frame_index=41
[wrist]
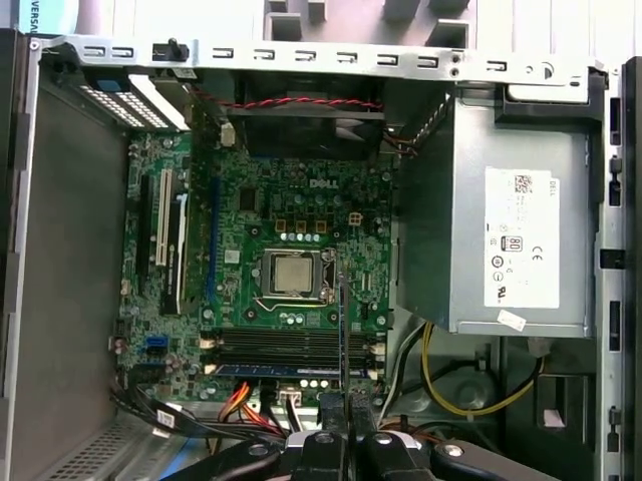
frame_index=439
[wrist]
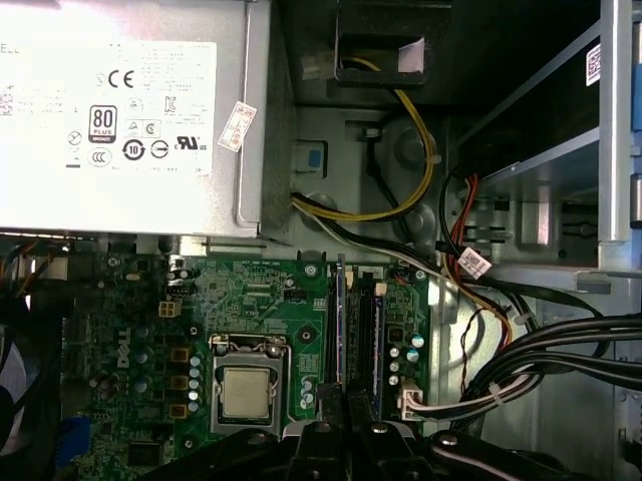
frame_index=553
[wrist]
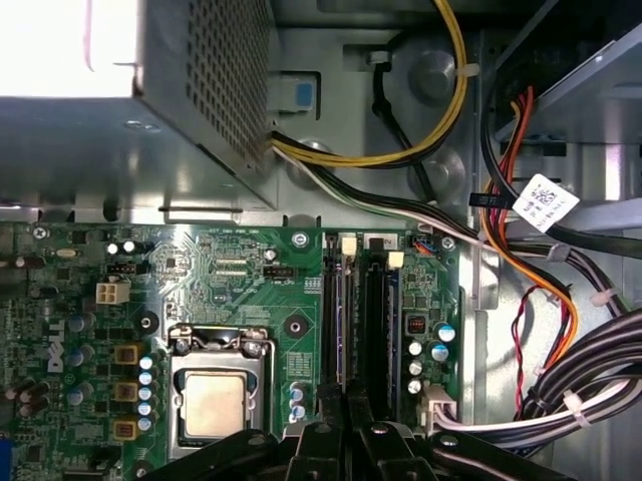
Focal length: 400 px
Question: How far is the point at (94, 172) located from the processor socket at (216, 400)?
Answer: Around 12.2 centimetres.

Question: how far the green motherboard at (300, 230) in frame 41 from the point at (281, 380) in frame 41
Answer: Around 13.3 centimetres.

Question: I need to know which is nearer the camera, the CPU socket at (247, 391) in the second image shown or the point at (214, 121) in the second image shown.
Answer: The point at (214, 121) in the second image shown.

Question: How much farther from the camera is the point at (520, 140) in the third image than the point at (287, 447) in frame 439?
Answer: 5.4 centimetres.

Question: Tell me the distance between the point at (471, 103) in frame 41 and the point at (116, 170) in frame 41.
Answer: Around 29.5 centimetres.

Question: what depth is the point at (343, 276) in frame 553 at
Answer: Around 19.1 centimetres.

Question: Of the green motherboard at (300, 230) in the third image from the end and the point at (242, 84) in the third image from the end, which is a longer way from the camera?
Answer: The green motherboard at (300, 230) in the third image from the end.

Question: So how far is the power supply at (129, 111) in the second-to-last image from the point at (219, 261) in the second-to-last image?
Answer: Around 15.1 centimetres.

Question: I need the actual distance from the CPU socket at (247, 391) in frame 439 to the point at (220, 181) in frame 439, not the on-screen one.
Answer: Around 17.6 centimetres.

